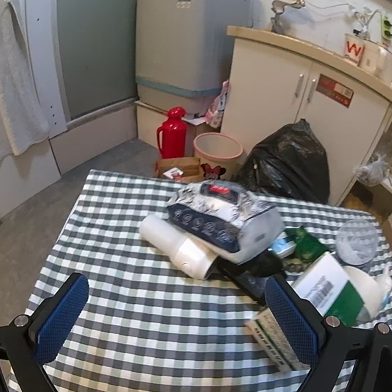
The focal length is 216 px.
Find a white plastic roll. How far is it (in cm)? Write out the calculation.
Location: (176, 246)
Edges: (168, 258), (185, 232)
Size in the image = sqrt((185 - 168)**2 + (258 - 232)**2) = 31 px
True size ~ 3.3 cm
Depth = focal length * true size / size in the image = 216 * 3.3 / 31 = 23.0 cm
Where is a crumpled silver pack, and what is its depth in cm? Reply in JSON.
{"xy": [221, 216], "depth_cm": 20.9}
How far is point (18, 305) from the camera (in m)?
0.638
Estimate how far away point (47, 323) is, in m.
0.064
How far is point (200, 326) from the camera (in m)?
0.203
